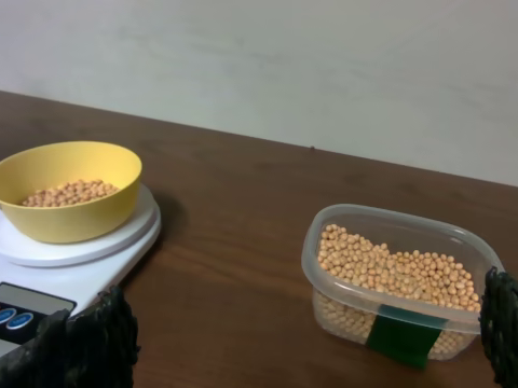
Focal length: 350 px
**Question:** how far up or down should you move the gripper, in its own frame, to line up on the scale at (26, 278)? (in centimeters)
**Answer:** The up/down offset of the scale at (26, 278) from the tool axis, in the gripper's own frame, is 10.6 cm down.

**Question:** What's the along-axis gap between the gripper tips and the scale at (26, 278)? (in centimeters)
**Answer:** That'd be 14.9 cm.

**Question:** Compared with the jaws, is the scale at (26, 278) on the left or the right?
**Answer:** Left, that's it.

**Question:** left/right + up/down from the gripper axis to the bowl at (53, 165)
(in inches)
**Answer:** The alignment correction needed for the bowl at (53, 165) in the gripper's frame is 9.5 in to the left and 1.8 in down.

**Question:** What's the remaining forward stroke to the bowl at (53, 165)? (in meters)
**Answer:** About 0.248 m along the axis.

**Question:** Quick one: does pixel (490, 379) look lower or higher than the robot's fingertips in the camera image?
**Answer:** Pixel (490, 379) is lower in the camera image.

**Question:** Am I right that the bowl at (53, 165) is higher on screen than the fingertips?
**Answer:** Yes.

